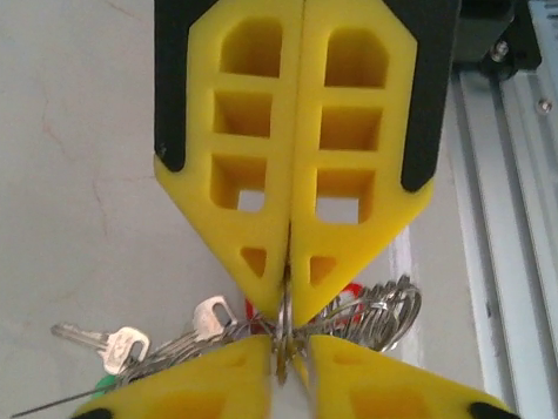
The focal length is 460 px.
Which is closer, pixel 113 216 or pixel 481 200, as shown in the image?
pixel 113 216

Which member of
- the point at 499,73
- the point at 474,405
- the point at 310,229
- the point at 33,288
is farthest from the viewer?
the point at 499,73

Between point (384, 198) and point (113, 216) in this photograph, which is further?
point (113, 216)

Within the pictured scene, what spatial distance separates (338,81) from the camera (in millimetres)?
89

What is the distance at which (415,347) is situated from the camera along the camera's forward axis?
0.265m

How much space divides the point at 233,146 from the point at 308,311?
3.5cm

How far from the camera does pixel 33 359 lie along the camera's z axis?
24.7cm

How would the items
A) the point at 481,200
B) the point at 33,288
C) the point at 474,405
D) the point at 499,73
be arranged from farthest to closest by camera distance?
the point at 499,73 > the point at 481,200 > the point at 33,288 > the point at 474,405

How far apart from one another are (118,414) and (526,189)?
0.306m

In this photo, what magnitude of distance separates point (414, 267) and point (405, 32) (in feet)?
0.730

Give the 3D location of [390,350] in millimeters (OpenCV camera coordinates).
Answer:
(63, 79, 264)

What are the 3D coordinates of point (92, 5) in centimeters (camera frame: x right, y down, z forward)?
(-13.4, -14.6, 32.4)

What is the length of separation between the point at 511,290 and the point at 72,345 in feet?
0.839

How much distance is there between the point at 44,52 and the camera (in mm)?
308

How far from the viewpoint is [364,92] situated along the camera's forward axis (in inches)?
3.14

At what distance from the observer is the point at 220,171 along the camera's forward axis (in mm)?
89

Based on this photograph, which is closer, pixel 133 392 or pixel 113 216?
pixel 133 392

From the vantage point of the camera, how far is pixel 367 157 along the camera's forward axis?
0.082 metres

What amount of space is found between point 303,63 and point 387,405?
0.190 ft

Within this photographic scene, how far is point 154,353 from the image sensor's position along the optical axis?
9.95 inches

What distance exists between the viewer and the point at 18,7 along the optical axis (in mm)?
318

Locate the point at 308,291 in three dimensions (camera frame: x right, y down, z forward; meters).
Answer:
(0.006, 0.015, 0.088)
